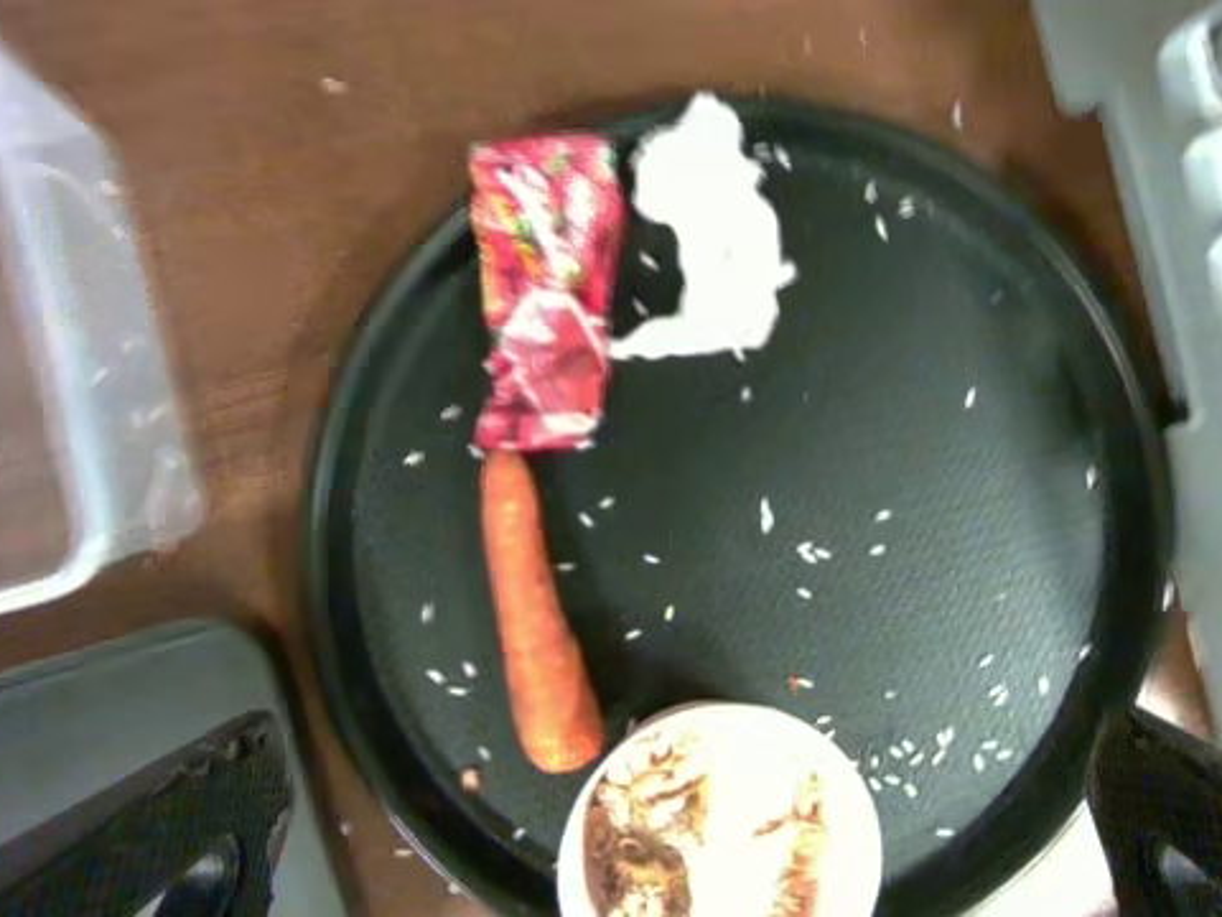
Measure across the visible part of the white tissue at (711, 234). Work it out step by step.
Actual span ≈ 10.0 cm
Opposite edges: (699, 353), (725, 105)
Apparent span = sqrt((725 - 699)^2 + (353 - 105)^2) = 249 px
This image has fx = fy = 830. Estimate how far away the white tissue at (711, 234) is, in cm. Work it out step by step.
Distance = focal length * actual span / apparent span = 830 * 10.0 / 249 = 33.3 cm
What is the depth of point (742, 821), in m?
0.32
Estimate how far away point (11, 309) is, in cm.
31.6
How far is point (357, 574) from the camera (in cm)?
33.0
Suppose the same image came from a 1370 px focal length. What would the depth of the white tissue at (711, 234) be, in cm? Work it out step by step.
Distance = focal length * actual span / apparent span = 1370 * 10.0 / 249 = 55.0 cm
